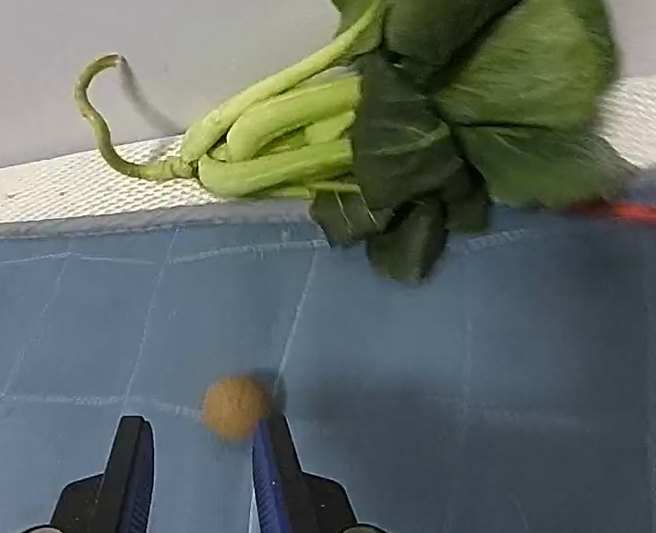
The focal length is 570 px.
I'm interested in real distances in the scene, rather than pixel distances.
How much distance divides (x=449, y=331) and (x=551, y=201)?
0.06 meters

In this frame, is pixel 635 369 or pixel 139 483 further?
pixel 635 369

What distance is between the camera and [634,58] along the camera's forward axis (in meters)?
0.21

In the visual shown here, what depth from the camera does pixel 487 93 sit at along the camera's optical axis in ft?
0.59

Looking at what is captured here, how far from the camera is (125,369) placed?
21.9cm

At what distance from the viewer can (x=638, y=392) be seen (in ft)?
0.51

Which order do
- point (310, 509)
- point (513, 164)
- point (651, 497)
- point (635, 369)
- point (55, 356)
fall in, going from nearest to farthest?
point (310, 509), point (651, 497), point (635, 369), point (513, 164), point (55, 356)

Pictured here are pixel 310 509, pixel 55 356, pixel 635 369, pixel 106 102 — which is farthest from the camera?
pixel 106 102

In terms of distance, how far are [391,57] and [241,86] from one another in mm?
115

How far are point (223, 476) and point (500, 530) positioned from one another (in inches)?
3.72

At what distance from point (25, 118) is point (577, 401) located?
0.32 meters

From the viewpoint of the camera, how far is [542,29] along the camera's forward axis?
167 mm

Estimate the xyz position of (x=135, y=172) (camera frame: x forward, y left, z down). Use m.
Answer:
(0.269, 0.095, -0.048)

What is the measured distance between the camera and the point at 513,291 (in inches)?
7.44

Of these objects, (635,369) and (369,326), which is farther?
(369,326)

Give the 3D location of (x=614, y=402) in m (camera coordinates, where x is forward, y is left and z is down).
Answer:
(0.157, -0.090, 0.040)

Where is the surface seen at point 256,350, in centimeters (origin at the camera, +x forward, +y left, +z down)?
(20.8, 2.6, 3.1)

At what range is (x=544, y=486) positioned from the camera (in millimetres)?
150

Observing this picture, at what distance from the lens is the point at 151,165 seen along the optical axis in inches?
10.61

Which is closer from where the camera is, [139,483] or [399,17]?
[139,483]

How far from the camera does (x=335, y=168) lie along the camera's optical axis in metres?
0.22

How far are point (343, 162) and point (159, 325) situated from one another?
0.10 meters

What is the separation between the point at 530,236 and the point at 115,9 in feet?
0.66
